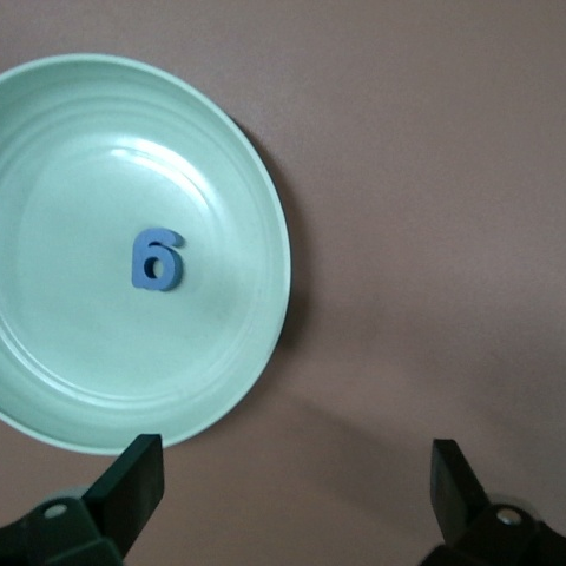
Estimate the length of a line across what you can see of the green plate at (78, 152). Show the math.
Actual size ≈ 19.5 cm
Edges: (117, 58), (117, 451)
Apparent size = 451 - 58 = 393 px
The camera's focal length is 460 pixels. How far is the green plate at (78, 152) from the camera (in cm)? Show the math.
Distance from the camera = focal length * actual size / apparent size = 460 * 19.5 / 393 = 22.8 cm
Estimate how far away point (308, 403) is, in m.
0.256
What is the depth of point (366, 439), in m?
0.256
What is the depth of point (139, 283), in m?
0.240
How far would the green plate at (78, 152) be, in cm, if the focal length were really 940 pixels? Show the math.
Distance from the camera = focal length * actual size / apparent size = 940 * 19.5 / 393 = 46.6 cm
